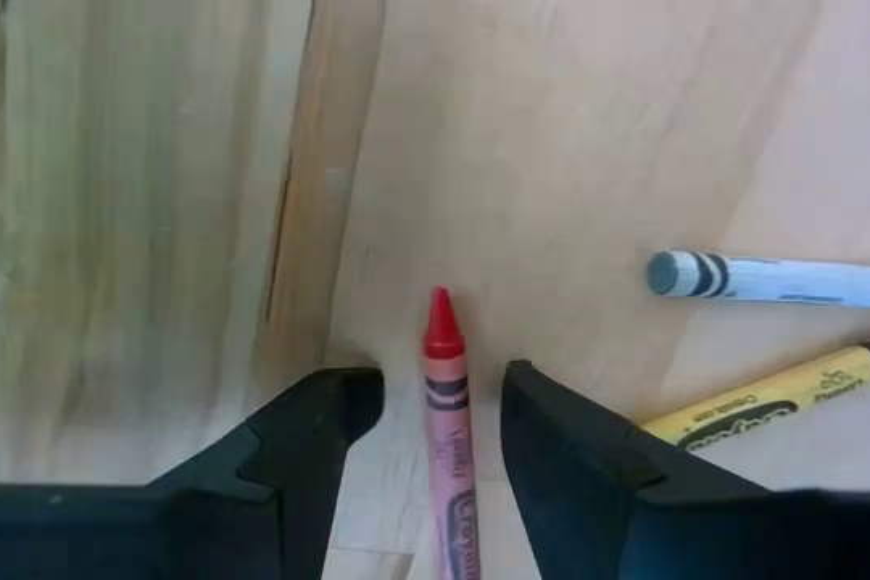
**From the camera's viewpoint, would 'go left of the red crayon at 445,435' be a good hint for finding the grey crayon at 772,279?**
no

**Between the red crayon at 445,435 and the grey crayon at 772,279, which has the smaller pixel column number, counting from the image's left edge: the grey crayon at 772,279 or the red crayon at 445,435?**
the red crayon

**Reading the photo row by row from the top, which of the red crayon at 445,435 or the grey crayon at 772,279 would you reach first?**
the grey crayon

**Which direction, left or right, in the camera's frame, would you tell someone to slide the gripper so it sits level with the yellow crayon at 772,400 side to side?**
right

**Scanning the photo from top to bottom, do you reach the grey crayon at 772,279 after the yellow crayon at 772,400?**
no

